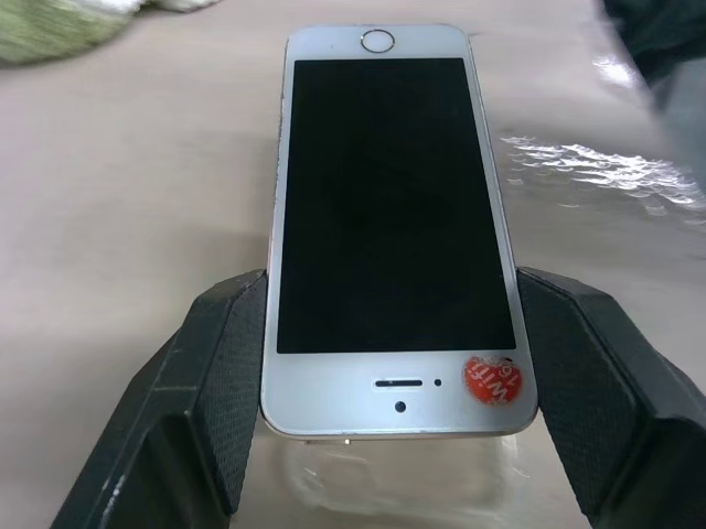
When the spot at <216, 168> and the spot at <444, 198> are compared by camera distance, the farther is the spot at <216, 168>.
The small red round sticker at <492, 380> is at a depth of 0.092 meters.
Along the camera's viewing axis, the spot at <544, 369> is 0.087 meters out.
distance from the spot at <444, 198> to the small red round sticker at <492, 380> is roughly 0.048 meters
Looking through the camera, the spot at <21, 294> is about 0.136 meters away.
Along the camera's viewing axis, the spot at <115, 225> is 0.157 meters out.
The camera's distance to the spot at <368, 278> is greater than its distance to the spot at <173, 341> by 0.031 meters.
